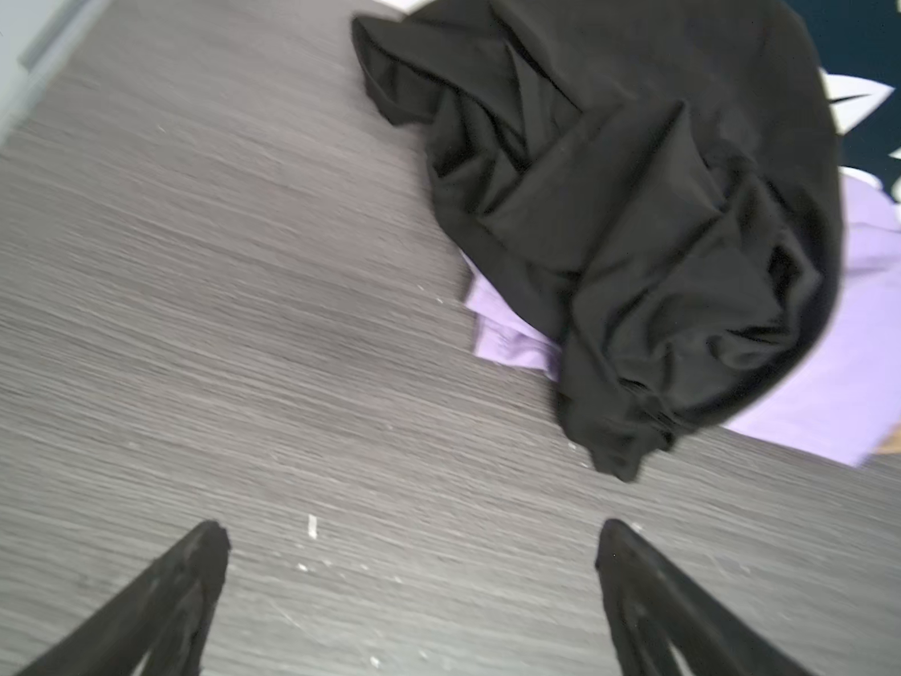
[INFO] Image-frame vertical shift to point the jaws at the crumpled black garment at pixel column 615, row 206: up
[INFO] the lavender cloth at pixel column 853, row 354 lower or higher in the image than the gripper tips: higher
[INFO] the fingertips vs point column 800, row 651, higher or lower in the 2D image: higher
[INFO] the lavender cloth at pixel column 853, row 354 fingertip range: 36.2 cm
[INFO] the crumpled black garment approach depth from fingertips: 14.9 cm
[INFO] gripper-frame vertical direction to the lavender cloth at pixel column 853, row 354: down
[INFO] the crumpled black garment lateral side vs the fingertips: right
